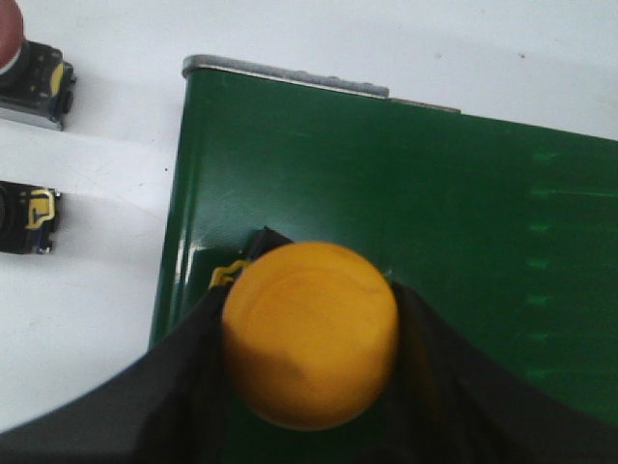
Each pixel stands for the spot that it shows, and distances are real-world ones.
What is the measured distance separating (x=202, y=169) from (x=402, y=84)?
0.146m

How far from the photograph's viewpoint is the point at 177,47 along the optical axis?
0.251m

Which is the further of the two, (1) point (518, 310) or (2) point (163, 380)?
(1) point (518, 310)

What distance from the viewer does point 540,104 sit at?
28.8 cm

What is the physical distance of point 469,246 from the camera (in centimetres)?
19.3

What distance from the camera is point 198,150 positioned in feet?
0.579

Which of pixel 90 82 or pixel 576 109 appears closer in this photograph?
pixel 90 82

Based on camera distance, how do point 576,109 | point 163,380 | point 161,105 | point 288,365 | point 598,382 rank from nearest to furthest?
point 163,380 → point 288,365 → point 598,382 → point 161,105 → point 576,109

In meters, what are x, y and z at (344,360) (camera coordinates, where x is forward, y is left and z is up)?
(0.101, -0.007, -0.032)

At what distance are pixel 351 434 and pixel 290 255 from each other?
96 millimetres

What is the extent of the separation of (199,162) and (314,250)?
8.0cm

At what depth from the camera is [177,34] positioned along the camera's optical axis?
252 millimetres

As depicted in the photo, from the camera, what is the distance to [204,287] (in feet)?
0.558

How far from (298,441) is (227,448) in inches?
0.99

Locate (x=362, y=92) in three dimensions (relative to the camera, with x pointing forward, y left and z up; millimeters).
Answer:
(190, -21, 47)

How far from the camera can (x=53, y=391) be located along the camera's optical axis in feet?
0.717

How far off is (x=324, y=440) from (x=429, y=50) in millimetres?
216

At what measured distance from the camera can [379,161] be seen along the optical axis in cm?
18.9

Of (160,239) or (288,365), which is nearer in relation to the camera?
(288,365)

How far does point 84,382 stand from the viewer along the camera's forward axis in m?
0.222

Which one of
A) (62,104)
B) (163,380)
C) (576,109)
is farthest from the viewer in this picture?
(576,109)

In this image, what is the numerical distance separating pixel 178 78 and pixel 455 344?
20.7 centimetres

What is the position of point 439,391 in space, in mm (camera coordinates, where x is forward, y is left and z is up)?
(84, -23, -32)
